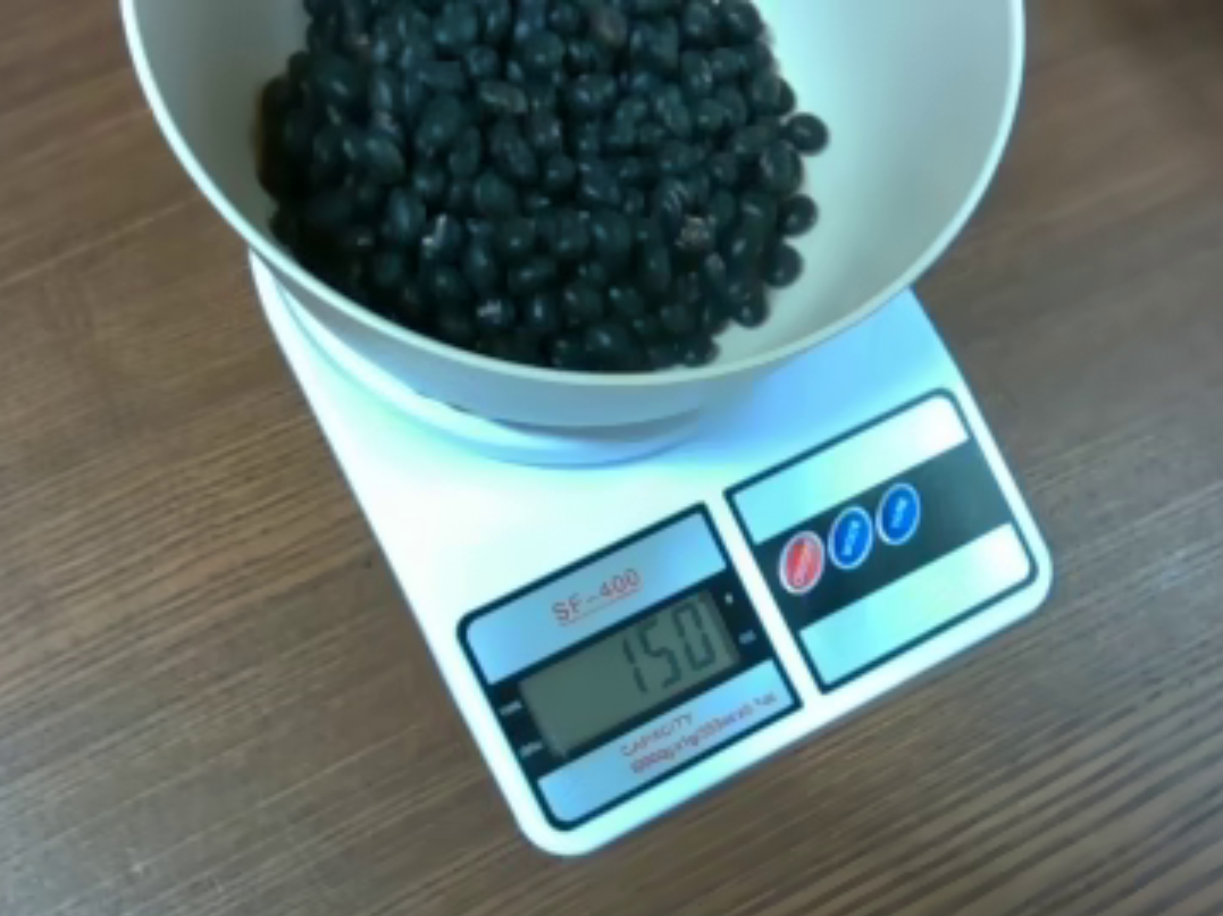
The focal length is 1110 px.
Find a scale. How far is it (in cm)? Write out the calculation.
Pixel: (683, 580)
Endpoints: (394, 569), (920, 312)
Apparent size = √((920 − 394)² + (569 − 312)²) = 585 px
Physical size ≈ 15.0 cm
Distance from the camera = focal length × physical size / apparent size = 1110 × 15.0 / 585 = 28.5 cm
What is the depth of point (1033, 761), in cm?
29.1
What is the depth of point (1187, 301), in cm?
32.5
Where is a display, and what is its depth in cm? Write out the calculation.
Pixel: (669, 648)
Endpoints: (537, 721), (724, 623)
Apparent size = √((724 − 537)² + (721 − 623)²) = 211 px
Physical size ≈ 5.1 cm
Distance from the camera = focal length × physical size / apparent size = 1110 × 5.1 / 211 = 26.8 cm
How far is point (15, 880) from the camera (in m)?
0.256
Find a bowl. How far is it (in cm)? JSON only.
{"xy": [904, 66], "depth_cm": 24.3}
